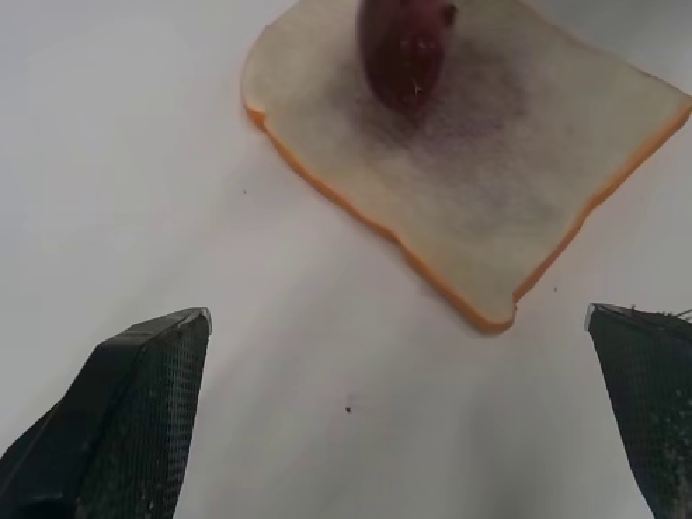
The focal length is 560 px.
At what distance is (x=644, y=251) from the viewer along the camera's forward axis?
166 millimetres

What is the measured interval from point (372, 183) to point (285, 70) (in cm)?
5.7

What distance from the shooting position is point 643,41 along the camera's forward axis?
8.08 inches

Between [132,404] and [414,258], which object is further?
[414,258]

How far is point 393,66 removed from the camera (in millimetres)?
160

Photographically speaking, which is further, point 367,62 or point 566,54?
point 566,54

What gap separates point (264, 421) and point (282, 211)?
6.8 centimetres

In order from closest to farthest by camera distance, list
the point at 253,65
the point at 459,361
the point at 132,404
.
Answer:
the point at 132,404 < the point at 459,361 < the point at 253,65

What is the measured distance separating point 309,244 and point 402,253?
29mm

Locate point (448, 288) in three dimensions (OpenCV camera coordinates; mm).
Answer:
(29, 8, 155)

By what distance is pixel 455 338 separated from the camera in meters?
0.16

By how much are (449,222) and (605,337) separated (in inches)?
2.89

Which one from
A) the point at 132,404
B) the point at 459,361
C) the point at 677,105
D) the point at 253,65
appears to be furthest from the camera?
the point at 253,65

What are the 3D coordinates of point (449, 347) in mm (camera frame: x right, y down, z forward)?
(29, 25, 156)

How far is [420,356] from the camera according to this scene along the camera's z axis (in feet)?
0.51

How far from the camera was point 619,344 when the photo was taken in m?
0.09

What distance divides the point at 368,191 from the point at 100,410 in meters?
0.12

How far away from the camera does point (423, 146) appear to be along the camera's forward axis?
0.580 feet

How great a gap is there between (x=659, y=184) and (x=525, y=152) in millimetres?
46

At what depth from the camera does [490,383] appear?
15.0 centimetres

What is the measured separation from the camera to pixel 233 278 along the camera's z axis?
17.1 cm

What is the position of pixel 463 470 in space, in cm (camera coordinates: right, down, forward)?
(3.0, 5.4, 13.9)

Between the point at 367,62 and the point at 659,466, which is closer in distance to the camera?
the point at 659,466
